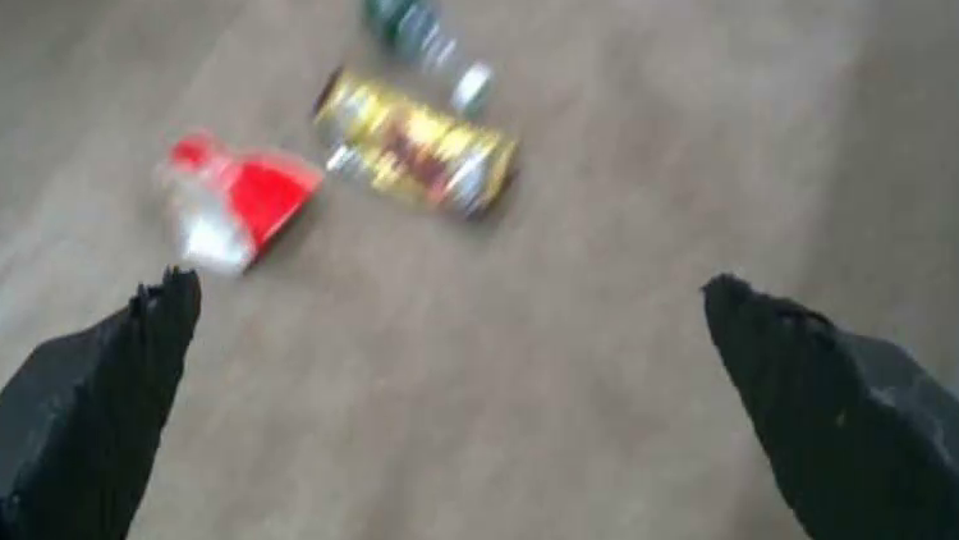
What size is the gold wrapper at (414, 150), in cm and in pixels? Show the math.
Physical size ≈ 20.1 cm
Opposite edges: (314, 110), (504, 187)
Size in pixels = √((504 − 314)² + (187 − 110)²) = 205 px
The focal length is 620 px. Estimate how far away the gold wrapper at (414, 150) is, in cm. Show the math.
Depth = focal length × physical size ÷ size in pixels = 620 × 20.1 ÷ 205 = 60.8 cm
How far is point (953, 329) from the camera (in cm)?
50.9
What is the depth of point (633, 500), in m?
0.469
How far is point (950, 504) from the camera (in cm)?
7.2
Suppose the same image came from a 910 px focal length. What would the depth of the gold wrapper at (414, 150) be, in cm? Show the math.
Depth = focal length × physical size ÷ size in pixels = 910 × 20.1 ÷ 205 = 89.2 cm
